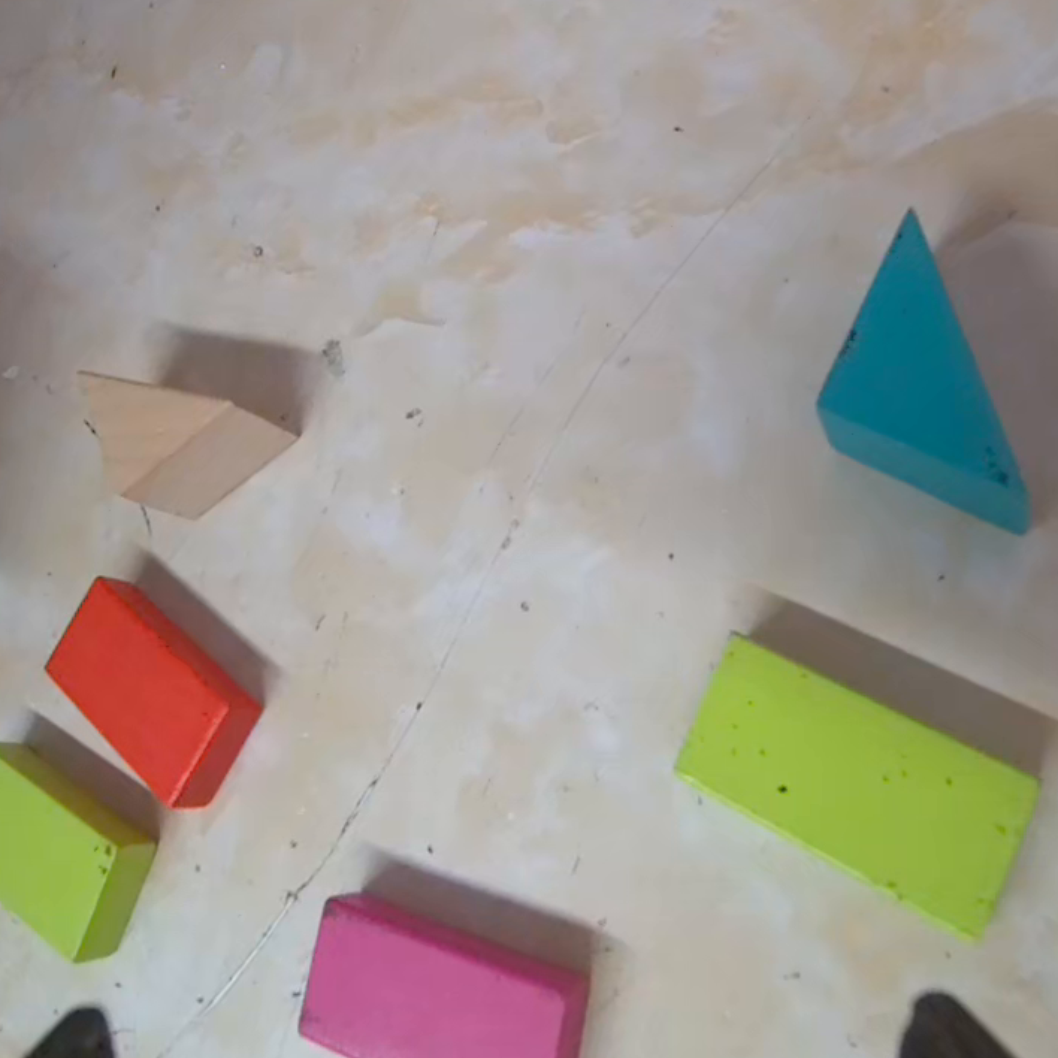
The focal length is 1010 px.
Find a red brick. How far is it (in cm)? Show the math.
Pixel: (153, 692)
Endpoints: (106, 739), (196, 646)
Size in the image = √((196 - 106)² + (739 - 646)²) = 129 px
Physical size ≈ 3.4 cm
Depth = focal length · physical size / size in the image = 1010 · 3.4 / 129 = 26.6 cm
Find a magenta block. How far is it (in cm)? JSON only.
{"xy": [432, 1003], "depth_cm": 21.2}
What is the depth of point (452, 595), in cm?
24.8
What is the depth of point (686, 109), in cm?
25.0
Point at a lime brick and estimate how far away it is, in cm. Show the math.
Pixel: (889, 798)
Endpoints: (822, 857), (892, 712)
Size in the image = √((892 - 822)² + (857 - 712)²) = 161 px
Physical size ≈ 2.8 cm
Depth = focal length · physical size / size in the image = 1010 · 2.8 / 161 = 17.6 cm
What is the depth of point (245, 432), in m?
0.264
